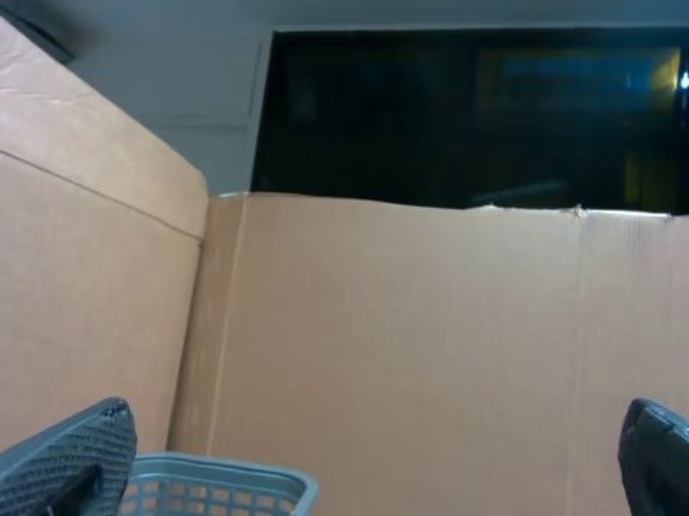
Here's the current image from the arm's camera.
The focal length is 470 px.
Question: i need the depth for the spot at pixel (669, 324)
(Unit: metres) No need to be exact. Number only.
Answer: 0.7

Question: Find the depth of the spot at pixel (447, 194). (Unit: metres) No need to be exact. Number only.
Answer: 2.6

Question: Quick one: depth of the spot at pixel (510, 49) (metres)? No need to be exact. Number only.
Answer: 2.7

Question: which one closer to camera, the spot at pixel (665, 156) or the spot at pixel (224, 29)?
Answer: spot at pixel (665, 156)

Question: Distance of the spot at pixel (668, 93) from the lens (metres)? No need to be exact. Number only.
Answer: 2.4

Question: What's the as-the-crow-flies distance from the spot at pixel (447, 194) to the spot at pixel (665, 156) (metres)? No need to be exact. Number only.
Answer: 1.2

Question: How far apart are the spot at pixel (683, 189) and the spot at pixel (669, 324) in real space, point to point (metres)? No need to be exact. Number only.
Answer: 2.0

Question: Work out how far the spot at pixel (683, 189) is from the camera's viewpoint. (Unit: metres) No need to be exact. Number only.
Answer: 2.3

